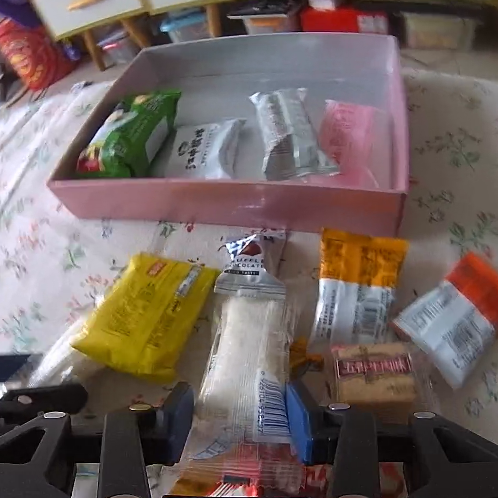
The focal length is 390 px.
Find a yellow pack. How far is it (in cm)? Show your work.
Location: (148, 316)
Endpoints: (105, 293), (192, 331)
Size in the image = √((192 - 105)² + (331 - 293)²) = 95 px
True size ≈ 5.4 cm
Distance = focal length × true size / size in the image = 390 × 5.4 / 95 = 22.2 cm
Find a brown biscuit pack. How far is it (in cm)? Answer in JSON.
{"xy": [375, 374], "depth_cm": 16.9}
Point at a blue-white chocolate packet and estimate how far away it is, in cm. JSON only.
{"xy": [250, 253], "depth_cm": 22.1}
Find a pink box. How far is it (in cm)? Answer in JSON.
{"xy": [229, 201], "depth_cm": 23.5}
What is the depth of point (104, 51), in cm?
109.1
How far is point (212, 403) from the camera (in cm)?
13.4
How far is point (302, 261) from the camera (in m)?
0.235
